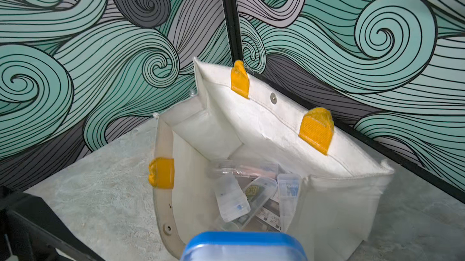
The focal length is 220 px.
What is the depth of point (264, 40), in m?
0.621
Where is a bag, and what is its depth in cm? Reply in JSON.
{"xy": [240, 121], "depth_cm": 33.6}
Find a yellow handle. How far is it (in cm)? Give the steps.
Position in the image: (315, 130)
Endpoints: (301, 124), (332, 134)
Span in pixels = sqrt((332 - 301)**2 + (134 - 124)**2) = 33 px
Physical span ~ 3.6 cm
Depth = focal length * physical span / span in pixels = 220 * 3.6 / 33 = 24.0 cm
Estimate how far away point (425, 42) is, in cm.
34.3
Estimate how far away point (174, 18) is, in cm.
58.2
